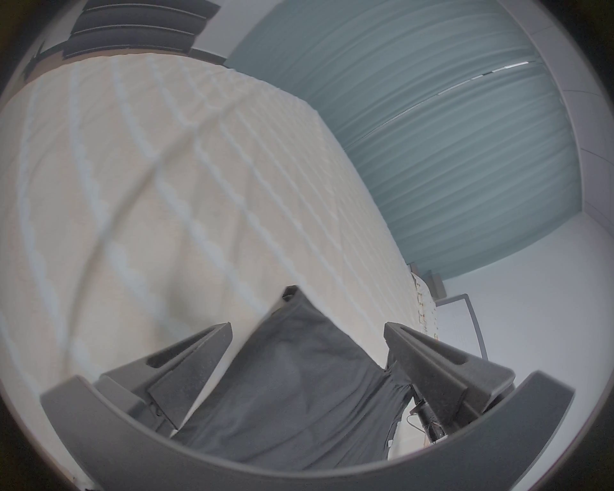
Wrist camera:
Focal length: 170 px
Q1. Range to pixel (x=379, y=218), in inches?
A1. 38.0 in

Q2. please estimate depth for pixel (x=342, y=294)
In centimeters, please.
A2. 32.9 cm

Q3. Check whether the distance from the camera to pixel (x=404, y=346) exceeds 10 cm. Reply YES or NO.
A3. NO

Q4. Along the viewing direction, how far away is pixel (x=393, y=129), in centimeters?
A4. 102.0 cm

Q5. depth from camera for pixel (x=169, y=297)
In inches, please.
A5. 4.5 in

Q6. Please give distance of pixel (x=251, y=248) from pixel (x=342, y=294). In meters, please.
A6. 0.213 m

